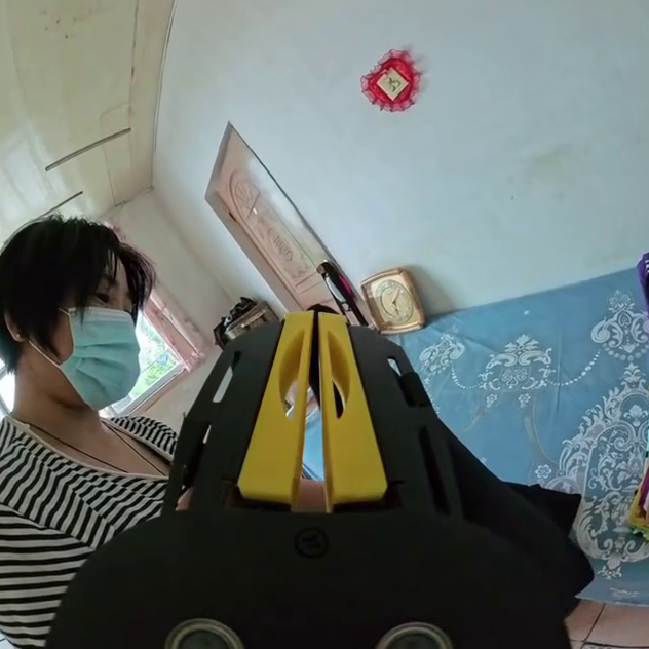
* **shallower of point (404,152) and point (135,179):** Point (404,152)
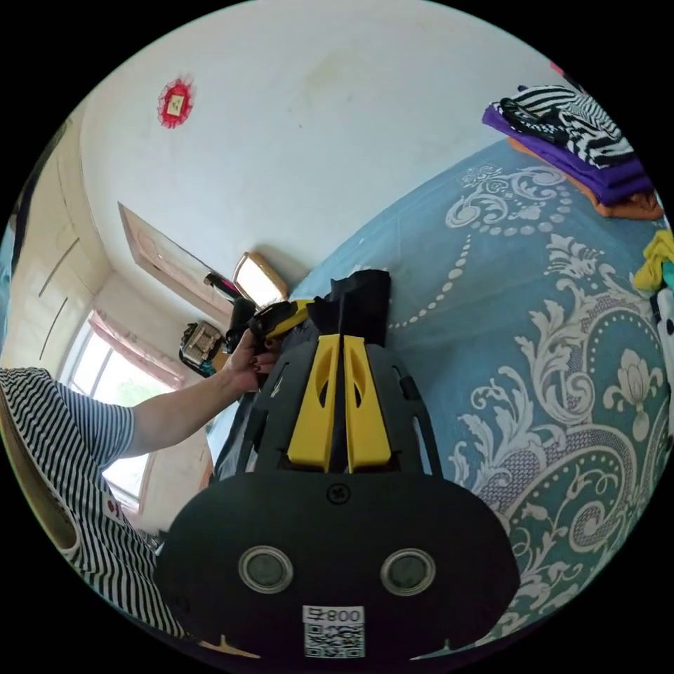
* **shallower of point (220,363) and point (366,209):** Point (366,209)
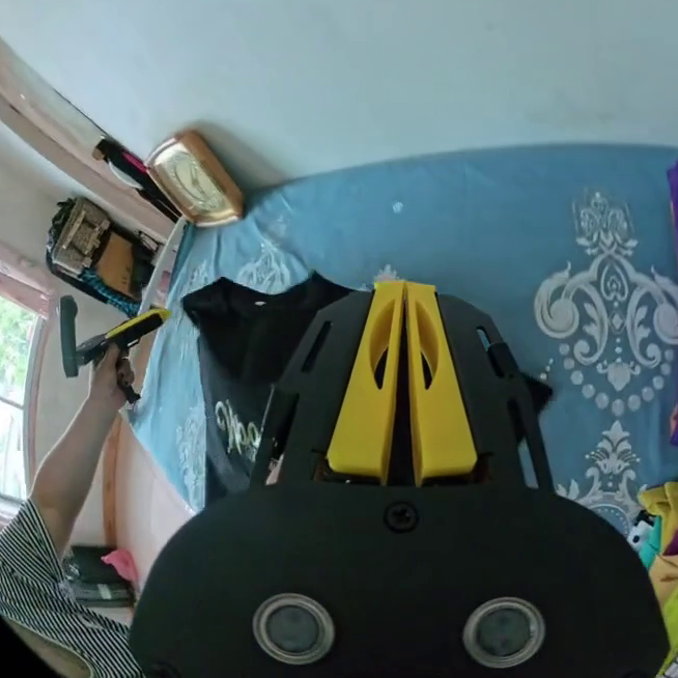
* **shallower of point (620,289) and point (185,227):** Point (620,289)
